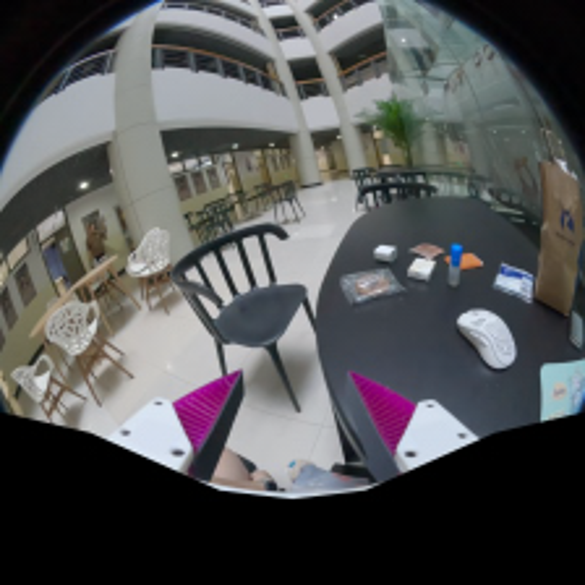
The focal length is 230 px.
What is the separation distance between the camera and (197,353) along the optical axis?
1.68m

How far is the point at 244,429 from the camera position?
1.03m

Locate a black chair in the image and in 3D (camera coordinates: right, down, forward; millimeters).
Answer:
(249, 293), at (-226, 11, 1174)

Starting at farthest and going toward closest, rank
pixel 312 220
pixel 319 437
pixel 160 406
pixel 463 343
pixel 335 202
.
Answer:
pixel 335 202
pixel 312 220
pixel 319 437
pixel 463 343
pixel 160 406

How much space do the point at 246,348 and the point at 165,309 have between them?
1464 mm

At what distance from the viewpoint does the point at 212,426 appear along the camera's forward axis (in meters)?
0.09

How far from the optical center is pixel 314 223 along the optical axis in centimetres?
400.8

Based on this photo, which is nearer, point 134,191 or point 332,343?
point 332,343

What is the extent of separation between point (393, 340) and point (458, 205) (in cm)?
101.5

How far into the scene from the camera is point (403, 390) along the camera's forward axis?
0.766 ft

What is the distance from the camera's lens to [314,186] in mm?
7549

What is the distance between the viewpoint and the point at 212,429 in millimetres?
88

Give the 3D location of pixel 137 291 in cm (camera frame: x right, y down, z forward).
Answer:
(-281.5, -0.8, 343.1)

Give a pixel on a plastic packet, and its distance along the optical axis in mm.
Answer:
(372,285), 423 mm

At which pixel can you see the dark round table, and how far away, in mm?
(419, 340), 291 mm

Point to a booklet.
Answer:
[515, 283]

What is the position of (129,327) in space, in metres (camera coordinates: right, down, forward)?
(-2.082, 0.460, 2.328)

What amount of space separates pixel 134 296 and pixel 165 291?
2.869 ft

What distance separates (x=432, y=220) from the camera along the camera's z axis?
70.8 cm

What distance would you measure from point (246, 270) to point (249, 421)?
2.677ft

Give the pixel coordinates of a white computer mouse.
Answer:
[487,335]

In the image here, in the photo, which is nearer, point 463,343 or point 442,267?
point 463,343
